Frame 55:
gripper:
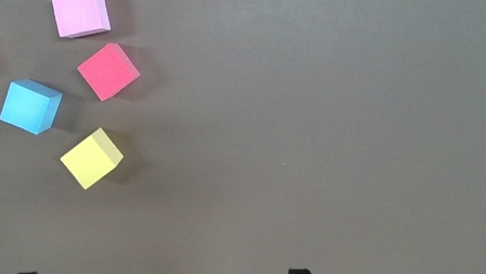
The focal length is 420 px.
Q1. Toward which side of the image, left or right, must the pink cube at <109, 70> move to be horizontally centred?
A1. right

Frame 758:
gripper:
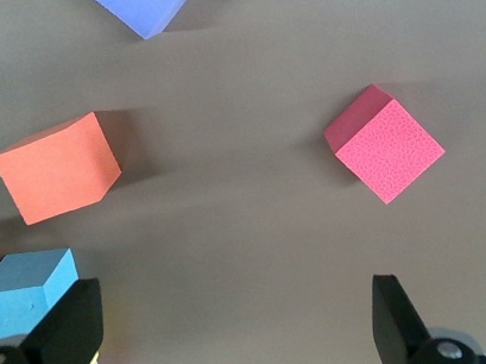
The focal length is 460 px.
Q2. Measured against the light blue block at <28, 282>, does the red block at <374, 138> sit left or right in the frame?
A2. right

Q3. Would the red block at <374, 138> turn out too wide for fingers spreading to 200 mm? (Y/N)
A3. N

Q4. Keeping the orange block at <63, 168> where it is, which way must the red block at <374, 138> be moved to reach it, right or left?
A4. left

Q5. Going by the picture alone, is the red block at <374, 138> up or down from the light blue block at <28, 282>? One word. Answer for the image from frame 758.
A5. up

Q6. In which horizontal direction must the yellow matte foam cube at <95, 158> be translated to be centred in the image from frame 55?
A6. right

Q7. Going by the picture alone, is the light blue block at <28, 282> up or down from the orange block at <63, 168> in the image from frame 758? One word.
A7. down

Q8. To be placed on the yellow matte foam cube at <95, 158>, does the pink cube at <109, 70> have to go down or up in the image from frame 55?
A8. down

